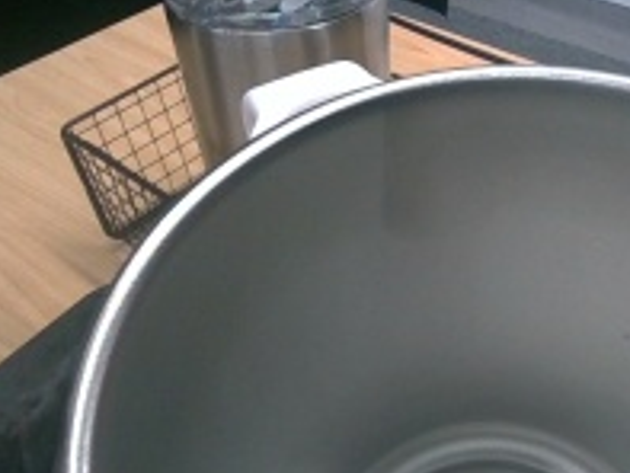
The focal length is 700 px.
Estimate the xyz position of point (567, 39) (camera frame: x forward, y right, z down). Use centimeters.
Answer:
(181.7, 68.7, -53.7)

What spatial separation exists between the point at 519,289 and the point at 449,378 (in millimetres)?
19

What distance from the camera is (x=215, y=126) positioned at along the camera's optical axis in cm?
29.1

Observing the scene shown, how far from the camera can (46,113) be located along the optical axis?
0.540 meters

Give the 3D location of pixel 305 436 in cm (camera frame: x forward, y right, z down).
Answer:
(9.8, -0.1, 2.8)

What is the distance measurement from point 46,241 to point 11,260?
0.068 feet

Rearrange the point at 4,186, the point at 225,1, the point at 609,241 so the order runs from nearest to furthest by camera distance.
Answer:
the point at 609,241 < the point at 225,1 < the point at 4,186

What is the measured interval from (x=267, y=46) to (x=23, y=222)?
255mm

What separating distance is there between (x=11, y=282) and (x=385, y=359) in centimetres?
35.7

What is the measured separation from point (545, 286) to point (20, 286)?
0.369 m

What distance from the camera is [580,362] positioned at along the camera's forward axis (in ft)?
0.321

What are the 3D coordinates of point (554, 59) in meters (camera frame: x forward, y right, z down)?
(1.755, 0.628, -0.467)

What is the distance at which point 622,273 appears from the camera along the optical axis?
0.090 meters

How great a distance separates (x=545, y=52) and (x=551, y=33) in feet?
0.348

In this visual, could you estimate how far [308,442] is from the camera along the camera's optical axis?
99mm

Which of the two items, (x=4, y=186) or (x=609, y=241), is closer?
(x=609, y=241)

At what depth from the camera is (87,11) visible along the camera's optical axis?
1.167 metres

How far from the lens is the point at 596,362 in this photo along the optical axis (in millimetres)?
97

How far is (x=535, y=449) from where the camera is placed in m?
0.107

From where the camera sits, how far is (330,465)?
0.335 ft

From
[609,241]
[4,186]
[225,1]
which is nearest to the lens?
[609,241]

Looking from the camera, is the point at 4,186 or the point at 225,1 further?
the point at 4,186
